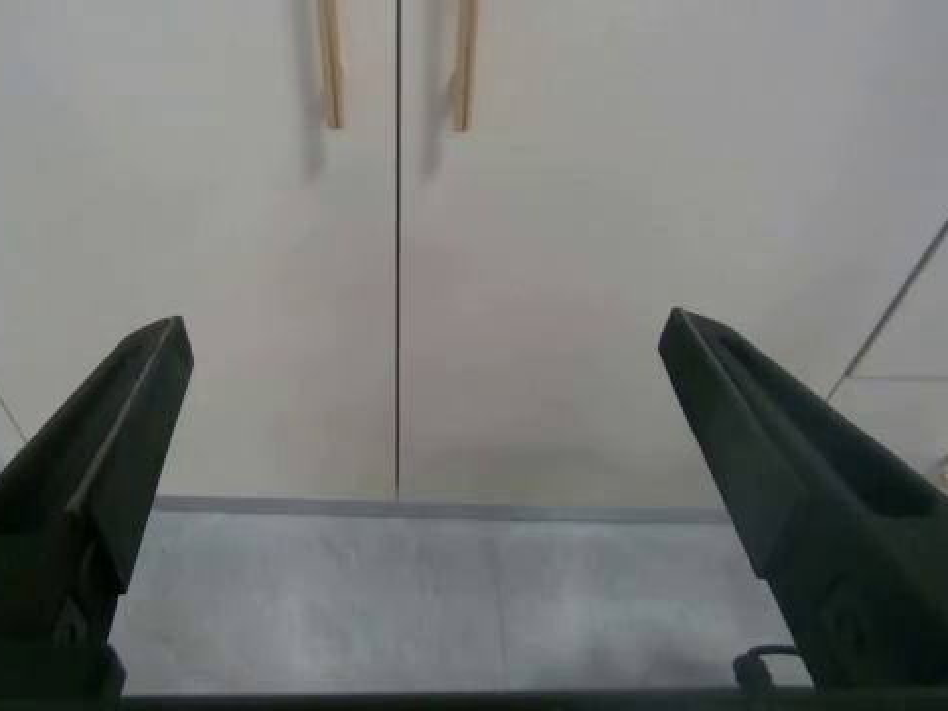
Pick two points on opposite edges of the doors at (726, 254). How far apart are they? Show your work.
Real size ~ 34.8 cm
Edge pixels: (403, 254), (919, 254)
Size in the image = 919 - 403 = 516 px
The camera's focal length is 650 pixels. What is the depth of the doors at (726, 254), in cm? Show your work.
Depth = focal length * real size / size in the image = 650 * 34.8 / 516 = 43.8 cm
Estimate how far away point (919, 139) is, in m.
0.38
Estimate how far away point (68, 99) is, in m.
0.40
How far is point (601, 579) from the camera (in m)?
0.71
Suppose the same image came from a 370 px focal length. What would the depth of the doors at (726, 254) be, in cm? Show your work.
Depth = focal length * real size / size in the image = 370 * 34.8 / 516 = 25.0 cm
